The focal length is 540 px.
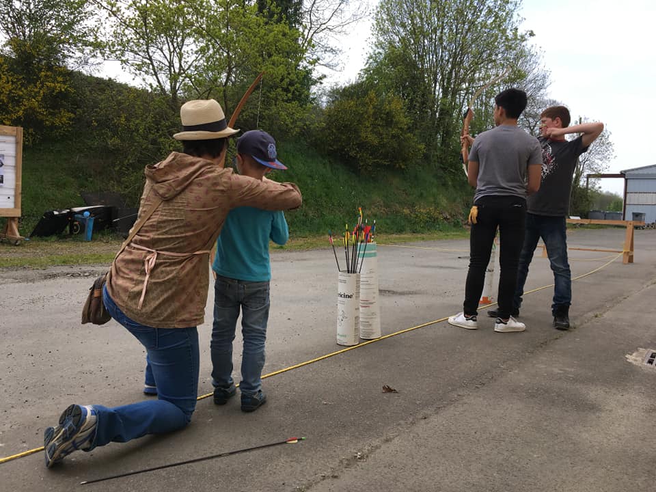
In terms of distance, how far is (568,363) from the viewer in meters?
4.23

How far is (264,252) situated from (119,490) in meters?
1.44

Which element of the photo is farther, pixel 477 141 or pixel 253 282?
pixel 477 141

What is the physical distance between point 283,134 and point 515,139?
19.2 m

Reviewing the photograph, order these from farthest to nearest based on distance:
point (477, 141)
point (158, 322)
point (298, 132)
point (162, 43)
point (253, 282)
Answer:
point (298, 132), point (162, 43), point (477, 141), point (253, 282), point (158, 322)

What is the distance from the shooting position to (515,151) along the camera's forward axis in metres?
4.89

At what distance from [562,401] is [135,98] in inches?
681

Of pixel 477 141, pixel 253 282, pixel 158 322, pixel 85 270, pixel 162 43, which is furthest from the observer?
pixel 162 43

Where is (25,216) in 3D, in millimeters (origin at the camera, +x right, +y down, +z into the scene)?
(-8411, -808, 15141)

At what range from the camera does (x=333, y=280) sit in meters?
8.55

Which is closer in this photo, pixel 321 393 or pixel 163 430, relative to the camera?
pixel 163 430

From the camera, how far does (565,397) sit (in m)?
3.50

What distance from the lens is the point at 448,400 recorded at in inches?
133

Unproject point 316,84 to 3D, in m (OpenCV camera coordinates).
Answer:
(-0.54, -7.78, 26.20)

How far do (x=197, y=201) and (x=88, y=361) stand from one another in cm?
210

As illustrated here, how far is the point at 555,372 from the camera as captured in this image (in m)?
4.00

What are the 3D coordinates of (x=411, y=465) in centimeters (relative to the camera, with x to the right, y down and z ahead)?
(39, 103, 255)

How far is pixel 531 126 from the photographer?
3612 centimetres

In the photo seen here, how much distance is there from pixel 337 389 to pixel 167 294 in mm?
1427

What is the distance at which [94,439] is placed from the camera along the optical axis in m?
2.41

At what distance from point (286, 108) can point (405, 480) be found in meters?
19.0

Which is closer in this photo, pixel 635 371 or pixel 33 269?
pixel 635 371

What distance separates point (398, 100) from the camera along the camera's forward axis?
26.4 metres
